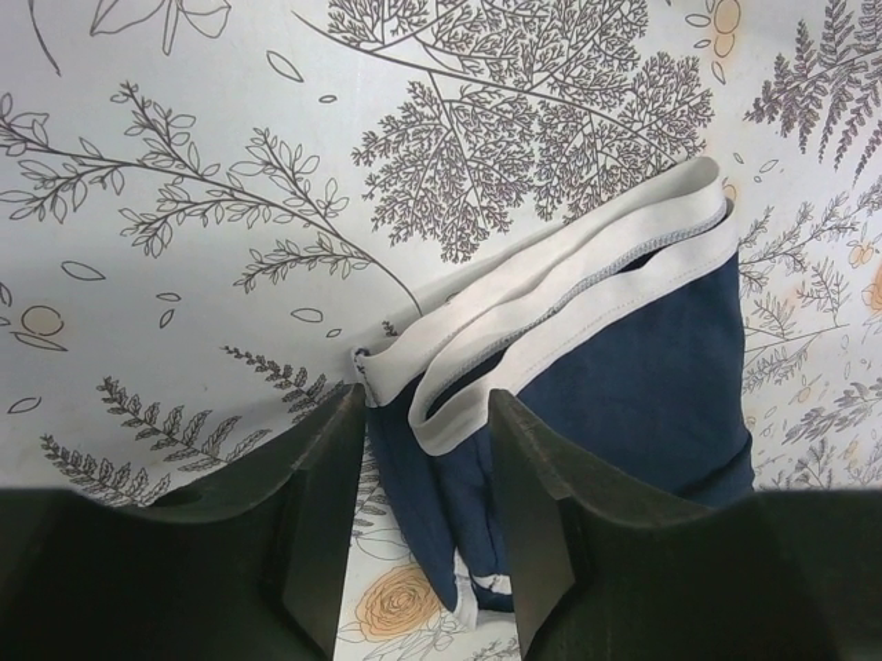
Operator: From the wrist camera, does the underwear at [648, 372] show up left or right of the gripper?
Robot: Right.
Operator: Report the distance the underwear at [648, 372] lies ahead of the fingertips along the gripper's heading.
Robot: 3.5 centimeters.
